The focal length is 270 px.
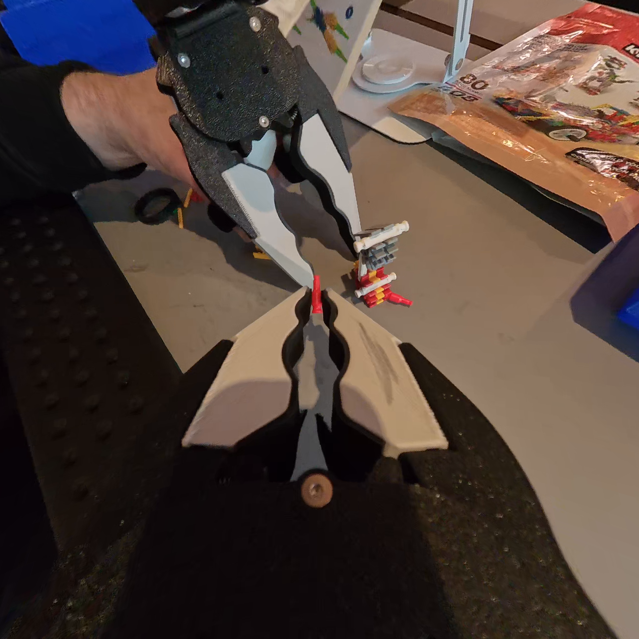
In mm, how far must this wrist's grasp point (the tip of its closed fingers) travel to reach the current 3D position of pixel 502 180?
228

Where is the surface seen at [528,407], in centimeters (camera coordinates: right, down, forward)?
(13.3, 5.6, 17.1)

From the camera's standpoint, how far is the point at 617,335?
184mm

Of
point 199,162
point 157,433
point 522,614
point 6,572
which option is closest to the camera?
point 522,614

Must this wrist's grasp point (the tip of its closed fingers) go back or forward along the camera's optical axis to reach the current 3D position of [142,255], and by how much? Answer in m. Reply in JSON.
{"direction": "forward", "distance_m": 0.102}

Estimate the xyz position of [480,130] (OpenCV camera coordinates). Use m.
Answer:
(0.150, -0.177, 0.251)

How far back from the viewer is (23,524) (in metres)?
0.193

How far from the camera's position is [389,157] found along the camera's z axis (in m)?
0.278

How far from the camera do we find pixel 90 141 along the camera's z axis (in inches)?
8.19

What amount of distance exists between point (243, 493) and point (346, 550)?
2.1 centimetres

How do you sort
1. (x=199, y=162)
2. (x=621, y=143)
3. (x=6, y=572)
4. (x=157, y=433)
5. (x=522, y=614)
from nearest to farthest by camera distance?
(x=522, y=614) < (x=157, y=433) < (x=199, y=162) < (x=6, y=572) < (x=621, y=143)

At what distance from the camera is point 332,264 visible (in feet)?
0.756

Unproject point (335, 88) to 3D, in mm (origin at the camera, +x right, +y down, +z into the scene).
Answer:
(14, -203, 235)

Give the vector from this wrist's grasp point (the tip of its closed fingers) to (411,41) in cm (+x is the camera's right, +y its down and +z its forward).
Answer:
(12.3, -35.8, 20.6)

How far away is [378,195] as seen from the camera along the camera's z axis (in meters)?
0.258

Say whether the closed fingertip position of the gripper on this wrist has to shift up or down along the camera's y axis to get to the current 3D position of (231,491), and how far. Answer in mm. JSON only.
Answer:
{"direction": "down", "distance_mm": 48}

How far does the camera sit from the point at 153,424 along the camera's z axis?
2.65 inches

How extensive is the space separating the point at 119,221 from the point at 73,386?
7.02 inches

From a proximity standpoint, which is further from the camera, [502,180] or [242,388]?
[502,180]

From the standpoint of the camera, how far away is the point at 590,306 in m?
0.194

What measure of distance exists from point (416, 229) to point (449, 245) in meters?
0.032

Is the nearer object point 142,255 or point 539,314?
point 539,314

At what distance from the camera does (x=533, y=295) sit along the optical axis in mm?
201

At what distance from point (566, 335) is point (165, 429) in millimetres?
243

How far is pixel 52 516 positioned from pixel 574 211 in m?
0.430

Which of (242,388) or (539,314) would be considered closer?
(242,388)

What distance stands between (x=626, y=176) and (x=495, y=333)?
16.9 centimetres
